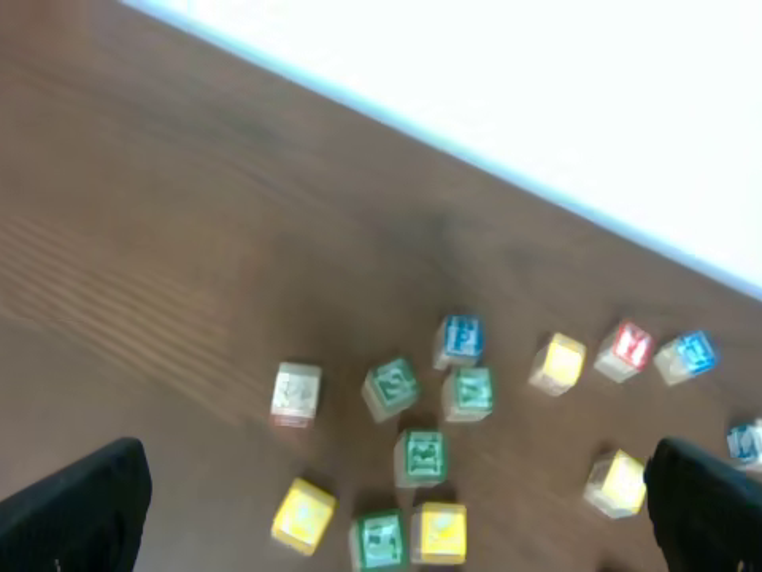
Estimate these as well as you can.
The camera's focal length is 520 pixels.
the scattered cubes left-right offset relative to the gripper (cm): right by 2
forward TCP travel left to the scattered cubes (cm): 20
